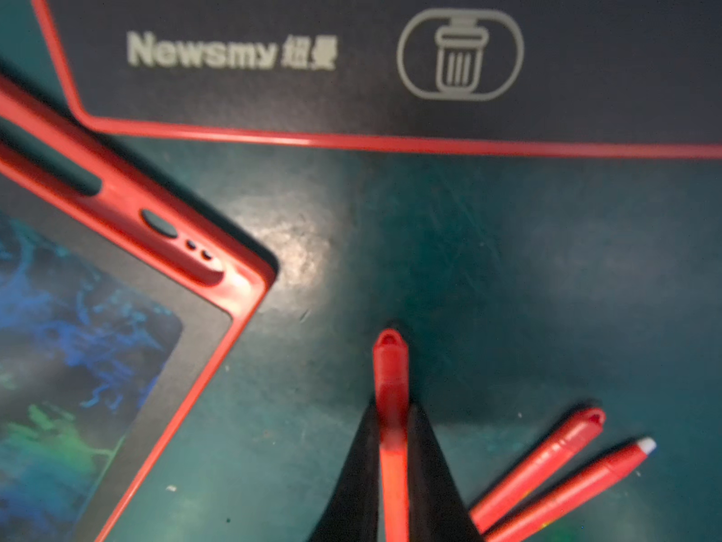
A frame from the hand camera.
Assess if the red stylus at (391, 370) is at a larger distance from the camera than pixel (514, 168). Yes
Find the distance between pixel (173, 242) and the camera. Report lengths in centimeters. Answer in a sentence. The camera is separated from pixel (173, 242) by 7.7cm.
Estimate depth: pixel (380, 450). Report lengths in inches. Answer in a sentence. The camera sees pixel (380, 450) at a depth of 3.8in.
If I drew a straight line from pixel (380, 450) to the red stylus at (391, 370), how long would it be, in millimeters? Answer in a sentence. From pixel (380, 450) to the red stylus at (391, 370) it is 30mm.
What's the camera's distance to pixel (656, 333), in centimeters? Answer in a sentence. Relative to the camera, pixel (656, 333) sits at a depth of 7.5cm.
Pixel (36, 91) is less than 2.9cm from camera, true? No
